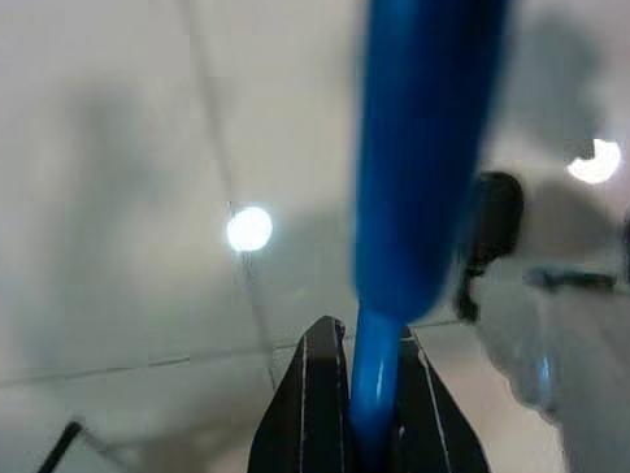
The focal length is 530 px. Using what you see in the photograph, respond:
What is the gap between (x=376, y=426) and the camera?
0.07 m

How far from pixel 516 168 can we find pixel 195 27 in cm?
42.1

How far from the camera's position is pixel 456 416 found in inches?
2.90

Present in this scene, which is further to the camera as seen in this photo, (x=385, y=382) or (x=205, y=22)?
(x=205, y=22)

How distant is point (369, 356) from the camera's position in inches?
2.90

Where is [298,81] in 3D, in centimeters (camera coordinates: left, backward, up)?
(2.0, -64.2, 18.5)

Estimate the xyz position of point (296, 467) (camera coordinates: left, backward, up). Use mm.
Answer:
(2, -68, -30)

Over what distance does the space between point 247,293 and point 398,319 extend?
65.8 cm

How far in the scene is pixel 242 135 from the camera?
668mm

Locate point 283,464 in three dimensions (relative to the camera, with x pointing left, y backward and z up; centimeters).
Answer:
(0.4, -6.8, -3.0)

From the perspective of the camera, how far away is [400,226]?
0.06 meters

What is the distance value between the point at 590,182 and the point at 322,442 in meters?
0.65

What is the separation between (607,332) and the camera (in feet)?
0.75

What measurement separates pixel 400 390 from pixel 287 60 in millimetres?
610

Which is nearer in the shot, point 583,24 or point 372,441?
point 372,441

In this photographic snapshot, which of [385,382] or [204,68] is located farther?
[204,68]

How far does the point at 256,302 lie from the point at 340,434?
0.65 meters

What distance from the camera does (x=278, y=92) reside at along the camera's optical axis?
2.129 ft

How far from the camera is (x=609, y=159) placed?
62.2 centimetres

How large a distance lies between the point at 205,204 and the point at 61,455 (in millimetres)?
479

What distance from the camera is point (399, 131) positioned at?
2.39 inches
